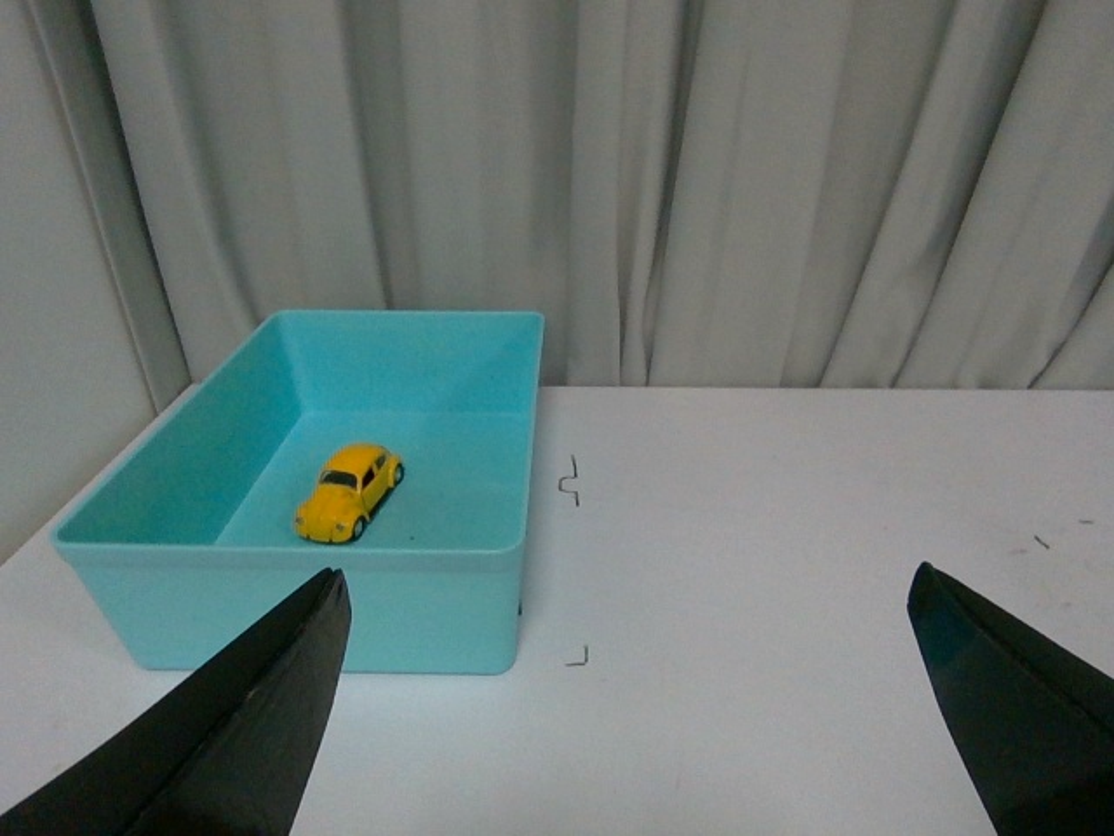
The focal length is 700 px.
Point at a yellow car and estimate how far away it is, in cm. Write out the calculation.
Position in the image: (350, 493)
Edges: (321, 476), (373, 513)
Span in the image = √((373 - 321)² + (513 - 476)²) = 64 px
Actual span ≈ 4.5 cm
Depth = focal length · actual span / span in the image = 700 · 4.5 / 64 = 49.2 cm
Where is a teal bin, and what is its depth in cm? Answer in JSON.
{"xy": [427, 613], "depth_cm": 35.8}
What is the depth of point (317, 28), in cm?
48.3
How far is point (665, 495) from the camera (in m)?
0.558
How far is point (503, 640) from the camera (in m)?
0.377
